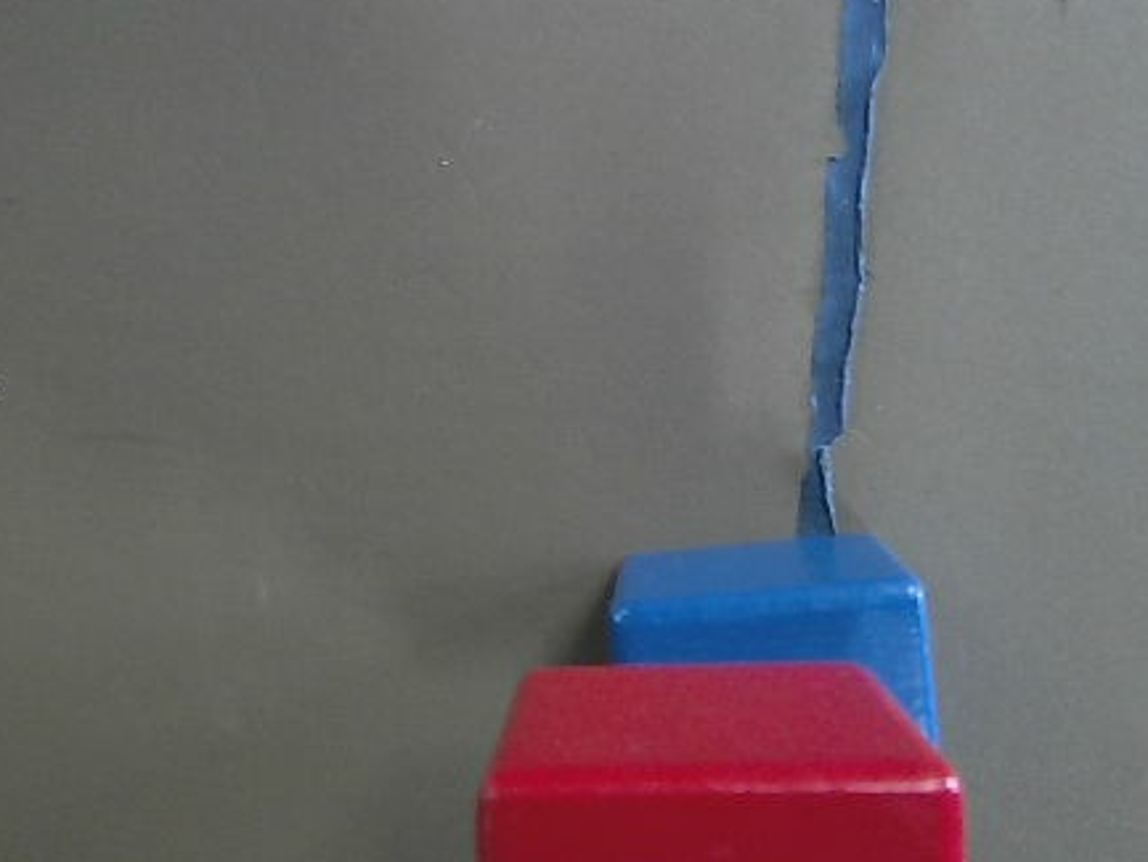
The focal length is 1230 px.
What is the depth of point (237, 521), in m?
0.25
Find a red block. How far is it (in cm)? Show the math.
Location: (695, 820)
Opposite edges: (481, 820), (961, 820)
Span in pixels = 961 - 481 = 480 px
Real span ≈ 5.1 cm
Distance from the camera = focal length × real span / span in pixels = 1230 × 5.1 / 480 = 13.1 cm
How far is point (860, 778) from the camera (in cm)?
13.3
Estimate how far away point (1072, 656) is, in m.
0.24
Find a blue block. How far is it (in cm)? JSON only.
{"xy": [815, 595], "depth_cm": 19.8}
